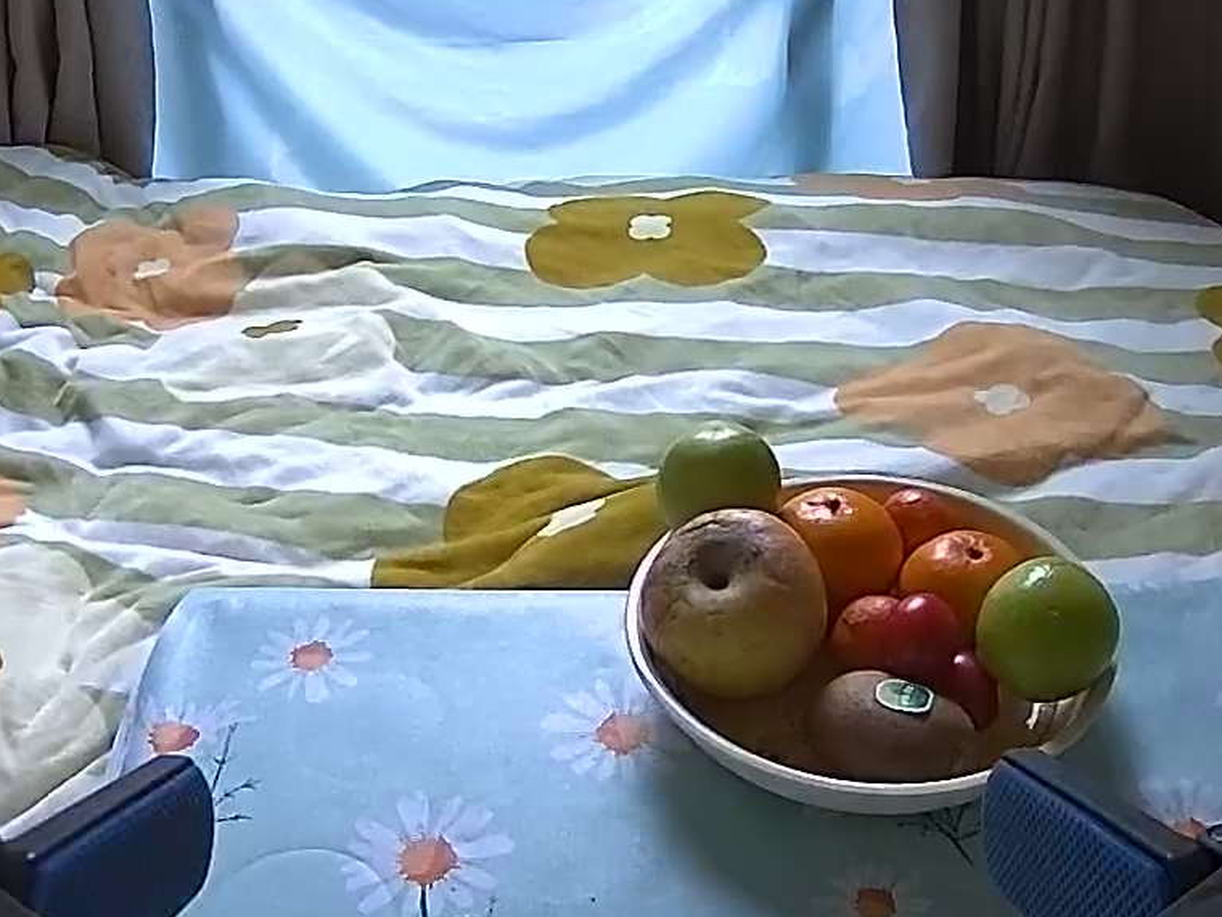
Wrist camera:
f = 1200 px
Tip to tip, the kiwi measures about 6.2 cm.
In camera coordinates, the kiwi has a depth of 41.6 cm.
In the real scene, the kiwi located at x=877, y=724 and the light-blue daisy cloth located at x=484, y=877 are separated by 15.1 cm, point to point.
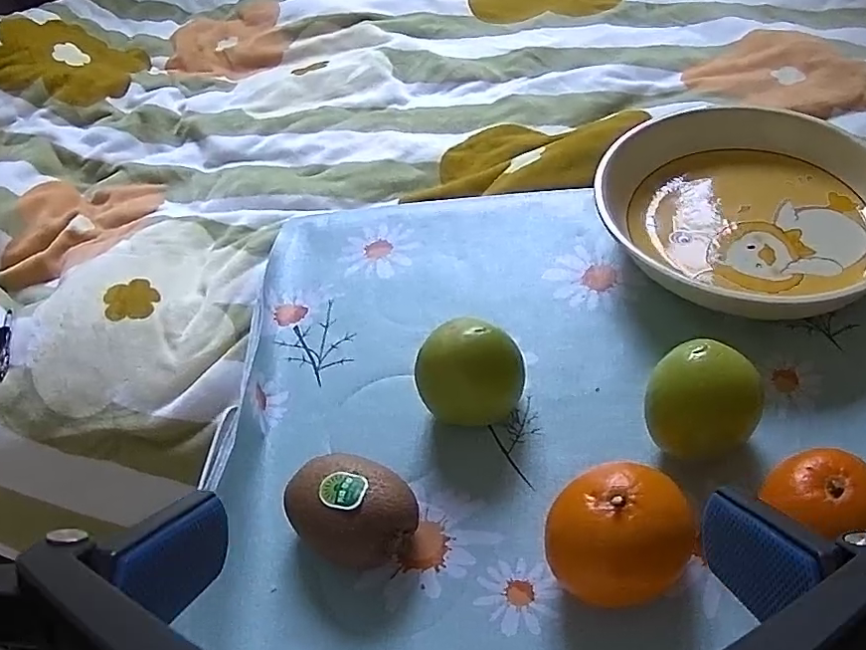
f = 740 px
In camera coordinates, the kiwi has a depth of 30.8 cm.
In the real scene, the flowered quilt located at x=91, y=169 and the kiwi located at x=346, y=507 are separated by 93.1 cm, point to point.
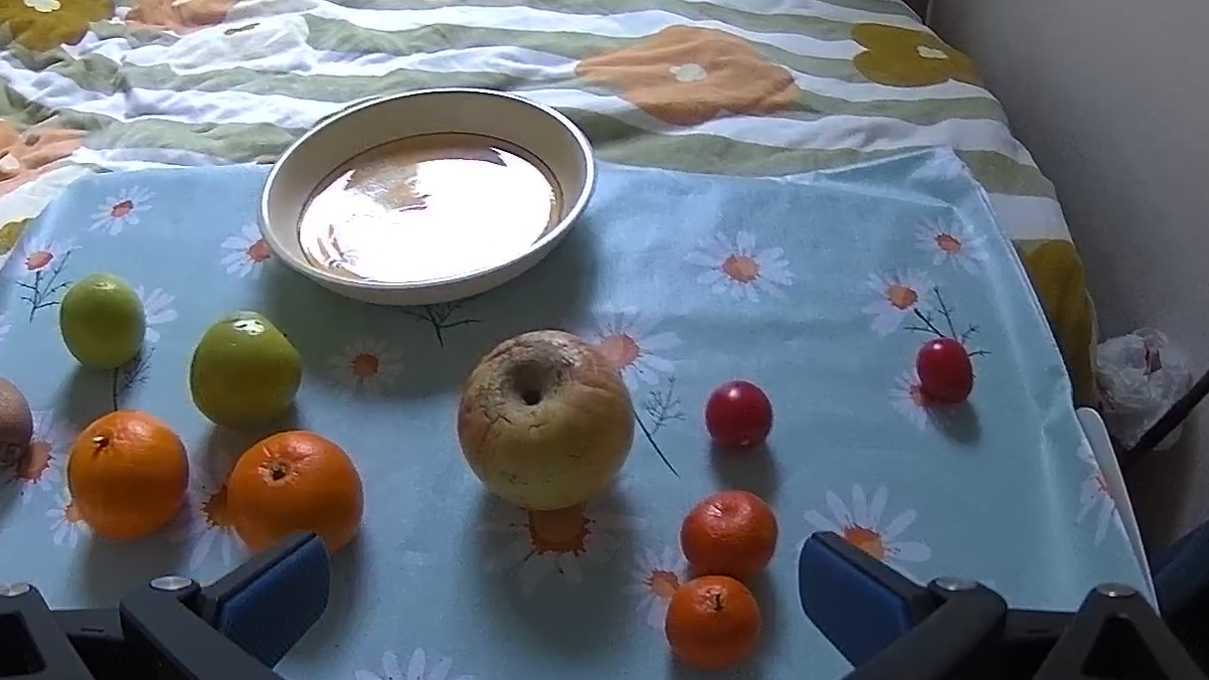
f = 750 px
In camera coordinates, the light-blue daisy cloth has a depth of 28.8 cm.
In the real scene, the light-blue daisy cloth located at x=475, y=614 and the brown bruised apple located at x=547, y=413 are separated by 8.9 cm, point to point.
